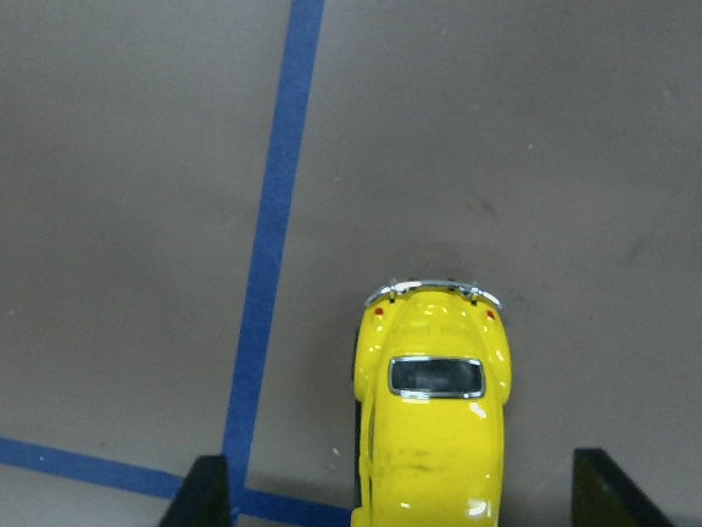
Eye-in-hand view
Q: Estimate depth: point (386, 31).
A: 17.4 cm
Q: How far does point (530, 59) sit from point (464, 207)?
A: 4.9 cm
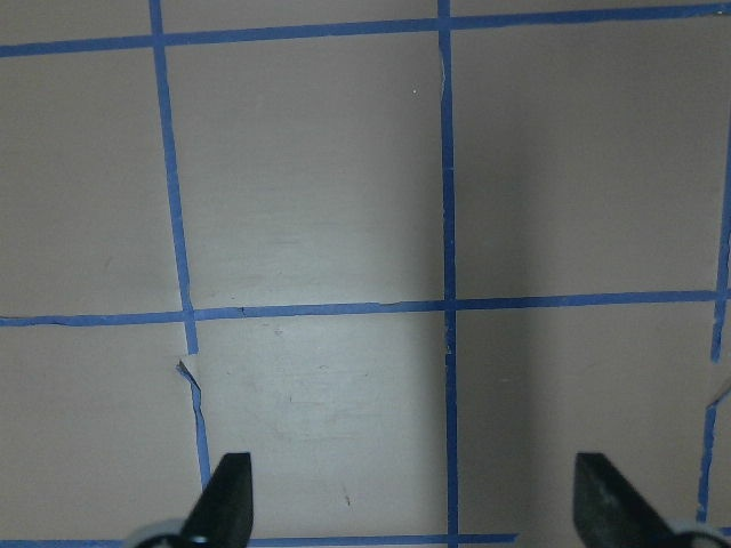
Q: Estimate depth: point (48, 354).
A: 50.1 cm
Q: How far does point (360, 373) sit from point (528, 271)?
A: 18.0 cm
